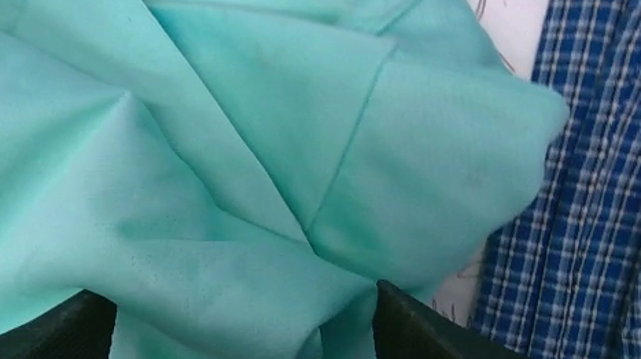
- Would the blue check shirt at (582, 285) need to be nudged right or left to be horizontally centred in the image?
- left
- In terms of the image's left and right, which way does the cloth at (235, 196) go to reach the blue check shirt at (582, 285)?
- right
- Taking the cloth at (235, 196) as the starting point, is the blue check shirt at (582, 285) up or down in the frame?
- down
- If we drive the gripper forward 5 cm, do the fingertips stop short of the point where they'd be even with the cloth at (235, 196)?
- no
